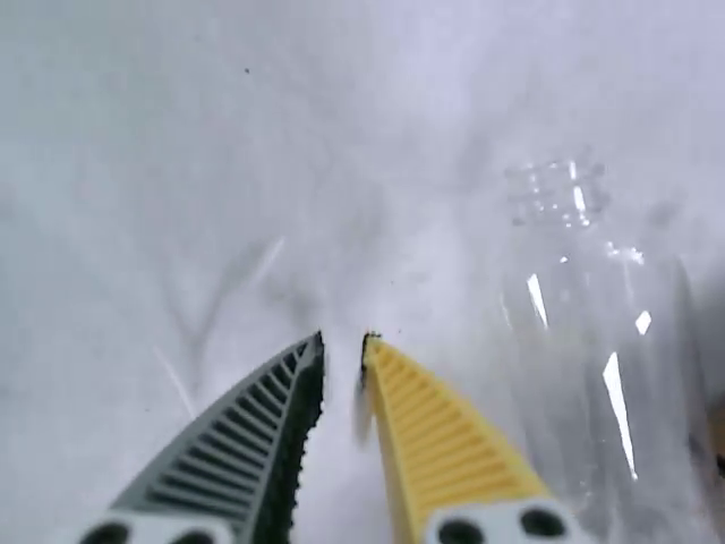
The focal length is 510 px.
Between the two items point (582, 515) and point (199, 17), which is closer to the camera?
point (199, 17)

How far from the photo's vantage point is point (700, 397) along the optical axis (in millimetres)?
148

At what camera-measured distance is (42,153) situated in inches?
4.61

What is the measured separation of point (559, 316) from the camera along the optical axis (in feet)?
0.454

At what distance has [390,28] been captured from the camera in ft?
0.383

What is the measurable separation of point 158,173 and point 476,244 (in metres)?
0.080

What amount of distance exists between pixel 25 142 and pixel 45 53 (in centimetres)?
2.0

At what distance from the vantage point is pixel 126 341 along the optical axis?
130mm

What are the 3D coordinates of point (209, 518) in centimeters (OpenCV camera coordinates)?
(-2.2, 3.5, 7.4)

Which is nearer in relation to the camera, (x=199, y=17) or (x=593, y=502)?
(x=199, y=17)

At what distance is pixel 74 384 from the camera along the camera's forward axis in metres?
0.132

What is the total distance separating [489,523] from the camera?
7.3cm

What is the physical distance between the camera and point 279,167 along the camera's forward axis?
0.401 ft

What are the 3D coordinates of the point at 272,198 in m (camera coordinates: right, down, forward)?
(-0.022, -0.019, 0.124)

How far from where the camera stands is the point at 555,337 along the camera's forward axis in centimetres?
14.0

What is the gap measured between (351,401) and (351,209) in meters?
0.053

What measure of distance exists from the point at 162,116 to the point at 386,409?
0.082 metres

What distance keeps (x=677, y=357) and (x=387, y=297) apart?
84mm

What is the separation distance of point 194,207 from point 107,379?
0.051 metres

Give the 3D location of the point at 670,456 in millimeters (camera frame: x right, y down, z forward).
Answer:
(91, 53, 152)
